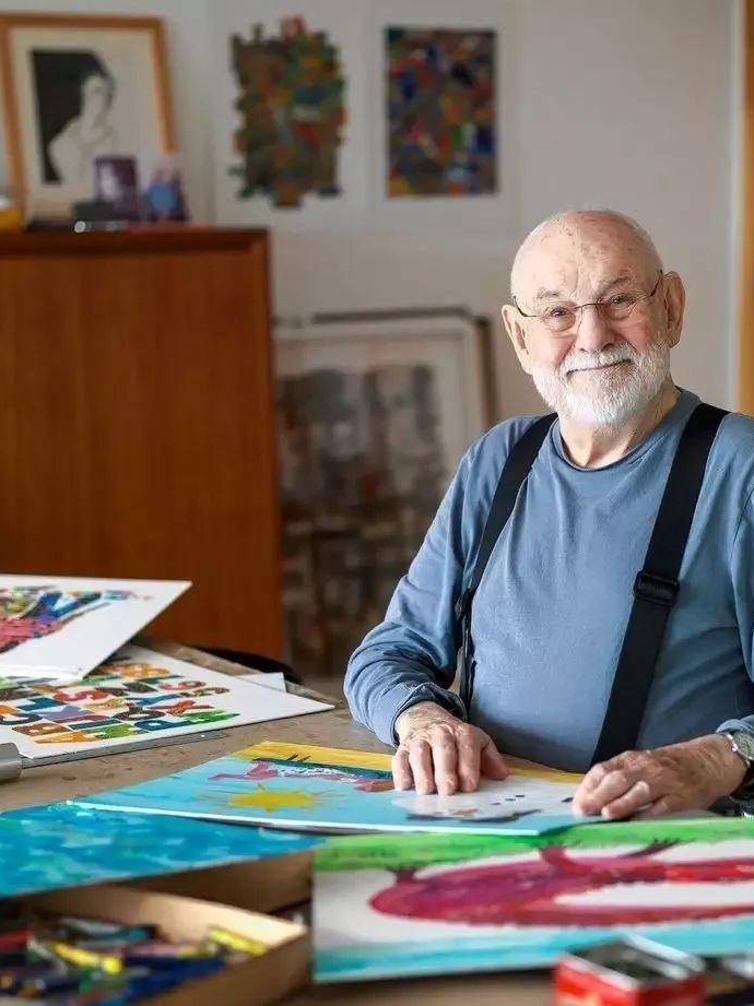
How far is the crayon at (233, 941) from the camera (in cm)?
111.7
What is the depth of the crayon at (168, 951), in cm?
110.0
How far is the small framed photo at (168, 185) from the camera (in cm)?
433.2
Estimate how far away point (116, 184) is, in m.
4.281
